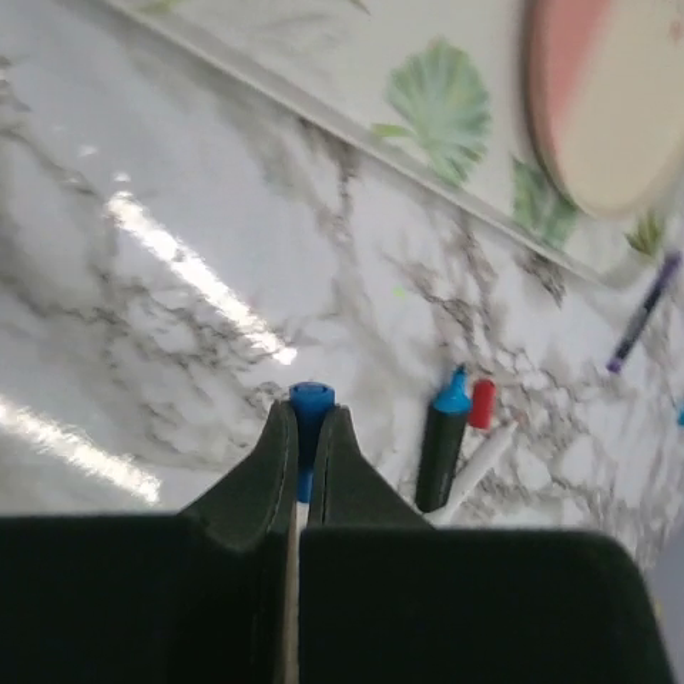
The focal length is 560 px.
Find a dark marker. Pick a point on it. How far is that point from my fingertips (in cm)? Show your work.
Where the fingertips would meet: at (316, 419), depth ≈ 14.9 cm
Dark marker: at (441, 459), depth ≈ 33.3 cm
Ahead = object depth - fingertip depth = 33.3 - 14.9 = 18.4 cm
Right of the fingertips ≈ 6.7 cm
Down from the fingertips ≈ 4.7 cm
Straight-line distance = sqrt(ahead^2 + right^2 + down^2) = sqrt(18.4^2 + 6.7^2 + 4.7^2) = 20.1 cm
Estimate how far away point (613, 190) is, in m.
0.347
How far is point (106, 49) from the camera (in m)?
0.173
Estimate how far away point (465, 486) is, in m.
0.367
